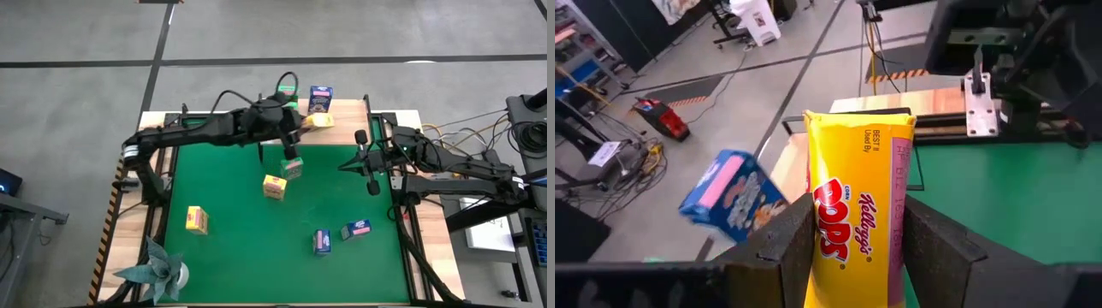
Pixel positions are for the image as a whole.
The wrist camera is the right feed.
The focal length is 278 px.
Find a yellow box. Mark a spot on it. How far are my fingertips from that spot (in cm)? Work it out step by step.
Where the fingertips would meet: at (856, 205), depth ≈ 11.0 cm
Yellow box: at (855, 214), depth ≈ 8.9 cm
Ahead = object depth - fingertip depth = 8.9 - 11.0 = -2.1 cm
Right of the fingertips ≈ -0.2 cm
Down from the fingertips ≈ -0.1 cm
Total distance = √(ahead² + right² + down²) = √((-2.1)² + (-0.2)² + (-0.1)²) = 2.1 cm
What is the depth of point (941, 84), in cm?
186.6
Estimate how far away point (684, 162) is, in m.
2.395
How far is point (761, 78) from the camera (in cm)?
297.0
